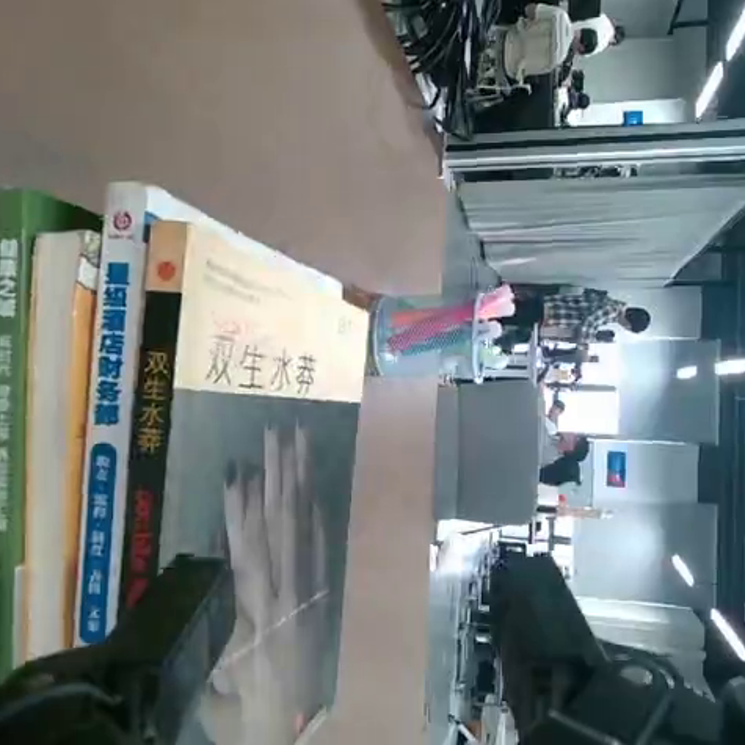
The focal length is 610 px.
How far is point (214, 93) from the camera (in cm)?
29.8
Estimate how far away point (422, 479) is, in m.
0.79
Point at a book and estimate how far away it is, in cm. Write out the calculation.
Pixel: (65, 259)
Edge pixels: (27, 443), (81, 447)
Size in the image = sqrt((81 - 27)^2 + (447 - 443)^2) = 54 px
True size ≈ 1.6 cm
Depth = focal length * true size / size in the image = 610 * 1.6 / 54 = 18.1 cm
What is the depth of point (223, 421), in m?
0.20
